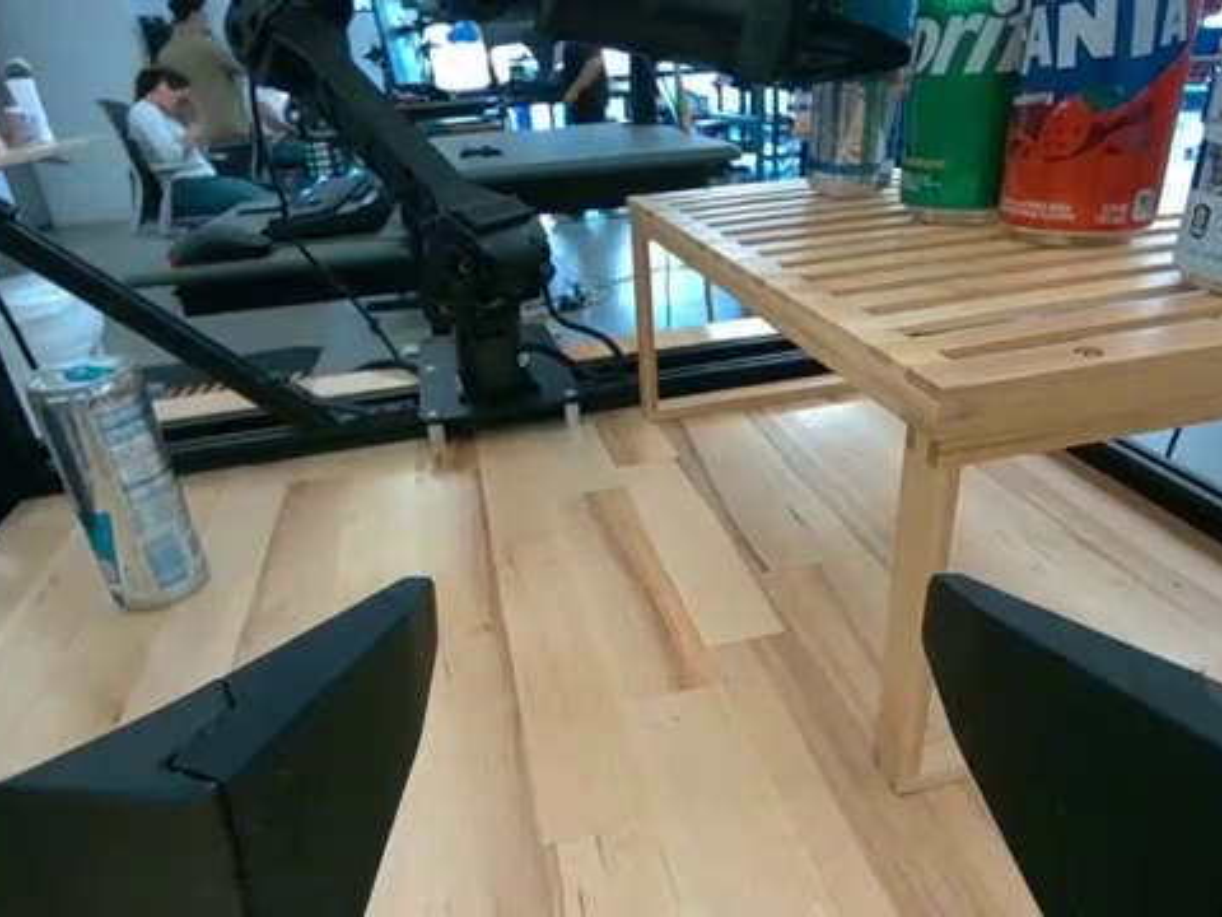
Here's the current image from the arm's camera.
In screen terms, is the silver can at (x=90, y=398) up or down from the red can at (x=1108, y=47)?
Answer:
down
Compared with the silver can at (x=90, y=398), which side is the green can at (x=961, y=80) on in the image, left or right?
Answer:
right
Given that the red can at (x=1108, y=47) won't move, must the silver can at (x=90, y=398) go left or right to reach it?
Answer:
right
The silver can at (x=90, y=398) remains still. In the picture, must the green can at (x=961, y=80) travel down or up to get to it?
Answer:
down
